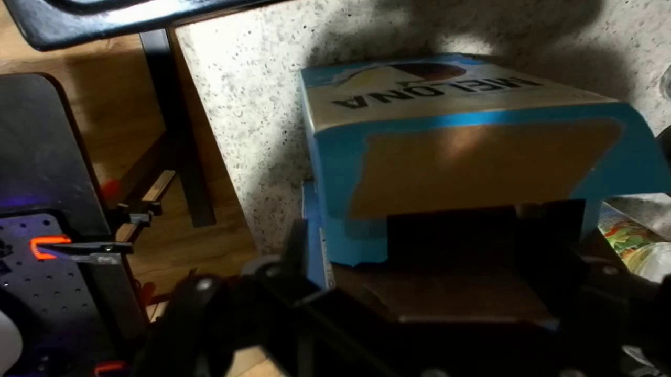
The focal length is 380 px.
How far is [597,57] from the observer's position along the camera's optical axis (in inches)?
14.68

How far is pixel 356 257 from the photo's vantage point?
6.80 inches

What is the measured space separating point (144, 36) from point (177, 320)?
45.88 inches

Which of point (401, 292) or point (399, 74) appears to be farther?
point (399, 74)

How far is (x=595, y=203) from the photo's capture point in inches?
6.10

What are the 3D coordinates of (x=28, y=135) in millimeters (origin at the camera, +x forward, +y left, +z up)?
(424, 341, 59)

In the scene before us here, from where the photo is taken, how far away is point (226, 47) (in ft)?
1.079

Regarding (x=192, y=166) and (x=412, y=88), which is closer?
(x=412, y=88)

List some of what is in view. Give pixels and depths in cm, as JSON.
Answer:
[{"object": "blue box", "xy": [471, 156], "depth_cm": 13.9}]

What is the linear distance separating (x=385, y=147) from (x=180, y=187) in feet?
4.273

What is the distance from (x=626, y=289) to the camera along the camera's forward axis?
107 mm

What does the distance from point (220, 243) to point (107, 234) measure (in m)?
0.973

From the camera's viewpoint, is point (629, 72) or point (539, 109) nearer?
point (539, 109)

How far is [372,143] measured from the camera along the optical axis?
14.1 cm

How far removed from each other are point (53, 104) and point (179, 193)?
95.2 centimetres

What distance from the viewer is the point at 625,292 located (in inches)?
4.14

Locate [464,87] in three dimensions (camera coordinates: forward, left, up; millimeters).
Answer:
(201, -66, 53)

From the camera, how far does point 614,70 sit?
381 millimetres
